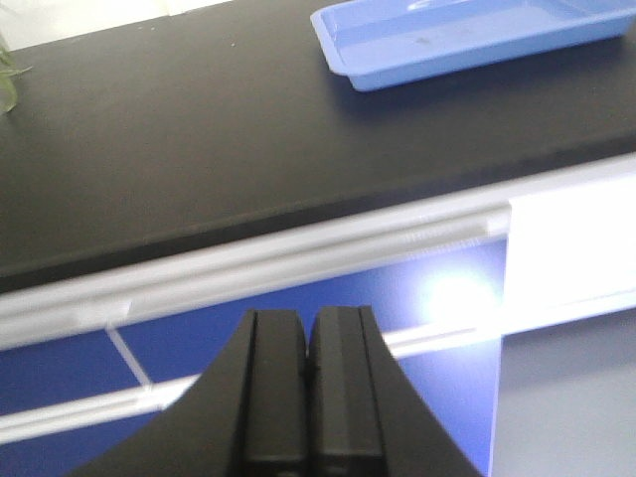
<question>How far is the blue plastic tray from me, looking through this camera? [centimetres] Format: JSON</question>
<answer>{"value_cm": 60.9}</answer>
